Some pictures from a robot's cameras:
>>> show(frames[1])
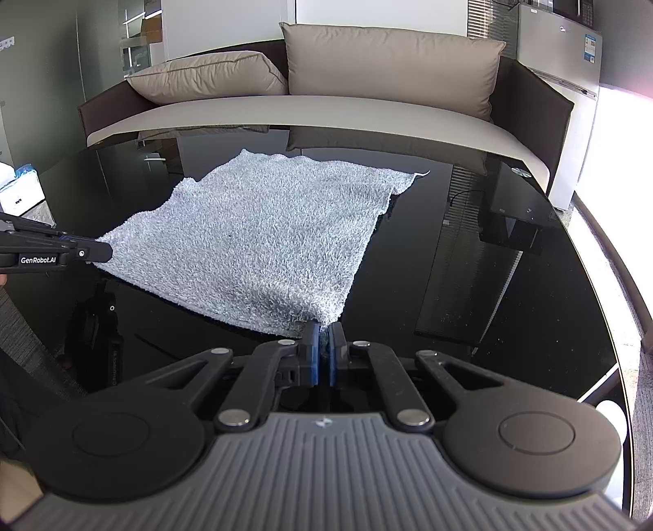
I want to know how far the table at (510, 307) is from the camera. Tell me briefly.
About 20 cm from the camera.
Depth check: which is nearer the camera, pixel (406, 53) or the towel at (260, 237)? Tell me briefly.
I'd say the towel at (260, 237).
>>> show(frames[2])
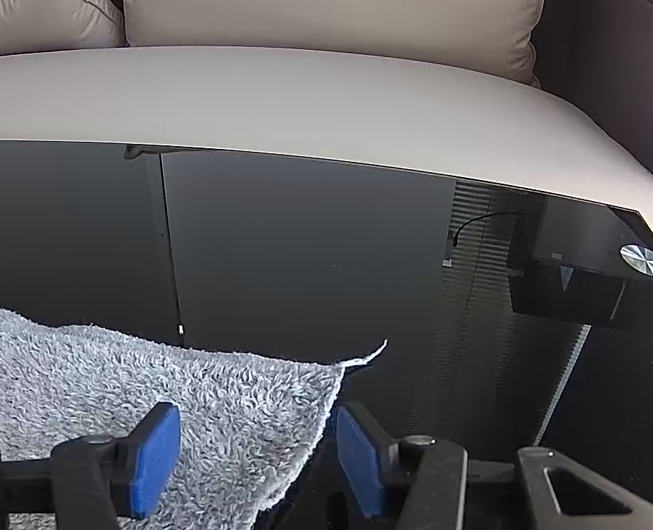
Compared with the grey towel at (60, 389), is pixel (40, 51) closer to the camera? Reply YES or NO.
NO
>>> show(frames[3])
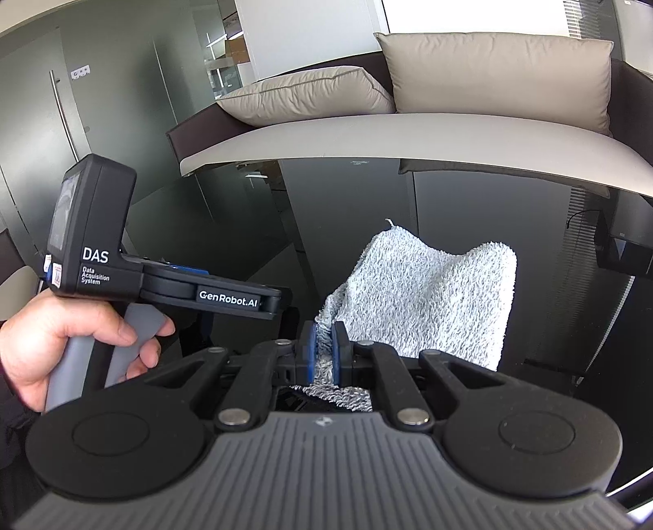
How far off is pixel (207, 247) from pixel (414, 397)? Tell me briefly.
Looks like 39 cm.
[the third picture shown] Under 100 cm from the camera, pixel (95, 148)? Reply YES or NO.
NO
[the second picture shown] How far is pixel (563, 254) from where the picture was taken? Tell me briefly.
About 32 cm.
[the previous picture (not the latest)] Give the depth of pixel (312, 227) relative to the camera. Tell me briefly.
I'd say 32 cm.
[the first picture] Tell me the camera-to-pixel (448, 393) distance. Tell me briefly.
About 6 cm.
